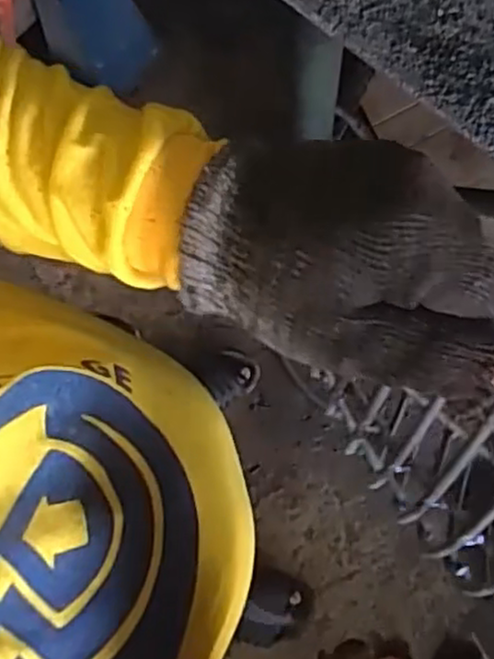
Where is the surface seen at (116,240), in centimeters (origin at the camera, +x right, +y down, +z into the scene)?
(-4.8, -3.5, 26.8)

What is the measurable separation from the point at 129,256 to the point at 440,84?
297 mm

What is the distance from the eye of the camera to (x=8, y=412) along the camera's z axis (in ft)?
0.849

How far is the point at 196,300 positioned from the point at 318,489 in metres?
1.069

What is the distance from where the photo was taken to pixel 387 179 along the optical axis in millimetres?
235

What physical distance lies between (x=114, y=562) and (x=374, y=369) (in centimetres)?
12.9

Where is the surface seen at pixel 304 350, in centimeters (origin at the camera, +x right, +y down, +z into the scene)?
(2.2, 0.6, 24.8)

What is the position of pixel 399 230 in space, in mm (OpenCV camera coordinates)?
(52, -34, 221)

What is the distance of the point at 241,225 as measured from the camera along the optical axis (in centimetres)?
24.8

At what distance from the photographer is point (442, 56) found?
1.532 ft

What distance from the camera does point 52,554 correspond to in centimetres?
26.6

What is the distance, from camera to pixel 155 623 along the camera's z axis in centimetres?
29.6

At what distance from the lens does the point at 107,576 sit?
0.924 ft

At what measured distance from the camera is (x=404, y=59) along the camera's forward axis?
18.33 inches

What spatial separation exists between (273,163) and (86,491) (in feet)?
0.485

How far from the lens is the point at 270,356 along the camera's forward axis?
4.341 ft

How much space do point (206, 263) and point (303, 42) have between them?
1.560 ft
